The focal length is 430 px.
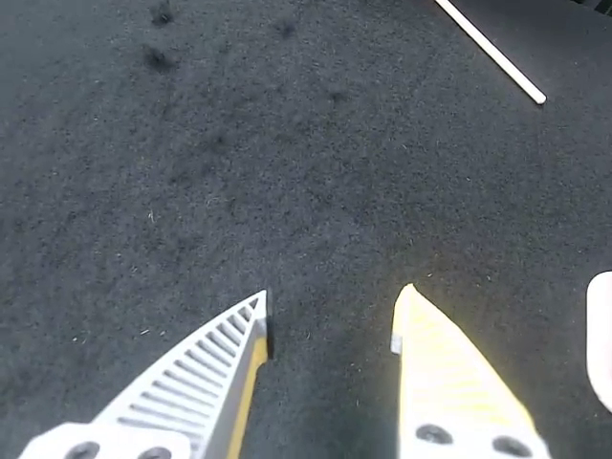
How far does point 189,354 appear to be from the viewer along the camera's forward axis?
9.8cm

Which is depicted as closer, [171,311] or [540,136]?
[171,311]

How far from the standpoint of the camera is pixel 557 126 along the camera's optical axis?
0.277m

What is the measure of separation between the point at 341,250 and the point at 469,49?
7.55 inches

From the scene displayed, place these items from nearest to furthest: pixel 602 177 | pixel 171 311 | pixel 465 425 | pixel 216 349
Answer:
pixel 465 425 → pixel 216 349 → pixel 171 311 → pixel 602 177

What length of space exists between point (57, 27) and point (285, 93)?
14.8cm

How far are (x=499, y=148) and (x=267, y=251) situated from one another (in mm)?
157

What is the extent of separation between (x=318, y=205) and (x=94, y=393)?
0.130 meters

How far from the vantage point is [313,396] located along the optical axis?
0.584 ft

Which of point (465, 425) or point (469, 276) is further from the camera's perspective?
point (469, 276)

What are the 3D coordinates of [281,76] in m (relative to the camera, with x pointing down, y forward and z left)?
(-0.093, 0.272, 0.009)

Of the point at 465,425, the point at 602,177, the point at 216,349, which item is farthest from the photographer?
the point at 602,177

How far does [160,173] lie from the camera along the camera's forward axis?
224 millimetres

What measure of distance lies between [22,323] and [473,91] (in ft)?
0.926

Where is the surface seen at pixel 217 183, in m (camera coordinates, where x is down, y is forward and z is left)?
(-0.021, 0.225, 0.041)

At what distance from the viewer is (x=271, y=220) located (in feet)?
0.715

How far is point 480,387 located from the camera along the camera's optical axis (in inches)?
3.50

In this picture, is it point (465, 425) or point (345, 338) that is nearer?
point (465, 425)

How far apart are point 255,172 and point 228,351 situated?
14.2cm

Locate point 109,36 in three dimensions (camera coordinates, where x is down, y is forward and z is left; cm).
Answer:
(-11.6, 27.1, 11.6)

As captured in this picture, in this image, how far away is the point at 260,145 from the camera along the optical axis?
0.792 ft

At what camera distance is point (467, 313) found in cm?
20.4

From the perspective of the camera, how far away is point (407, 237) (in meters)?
0.222
